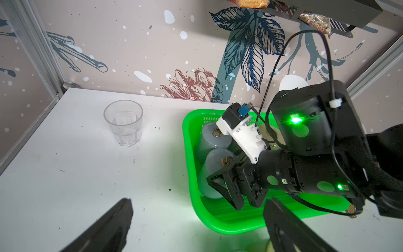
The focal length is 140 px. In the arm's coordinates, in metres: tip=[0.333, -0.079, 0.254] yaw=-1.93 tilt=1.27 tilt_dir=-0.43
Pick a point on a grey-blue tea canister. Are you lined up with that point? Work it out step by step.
Grey-blue tea canister: pixel (212, 165)
Where the gripper would land if lowered straight down: (169, 250)
Offset right in the image ≈ 0.060 m
Offset up in the image ≈ 0.110 m
Image right, in the arm's axes = (cos(yaw), sin(yaw)) = (cos(-1.93), sin(-1.93)) = (-0.352, -0.936)
Image up, in the arm's axes = (-sin(yaw), cos(yaw)) = (0.936, -0.352)
Move = offset right * image right + offset up * image up = 0.060 * (-0.352, -0.936) + 0.110 * (0.936, -0.352) = (0.082, -0.095) m
Goal = tip + move = (0.333, -0.079) + (0.082, -0.095) = (0.415, -0.174) m
Distance to move = sqrt(0.082^2 + (-0.095)^2) = 0.125 m
Lined up (within 0.02 m)? 0.125 >= 0.02, so no
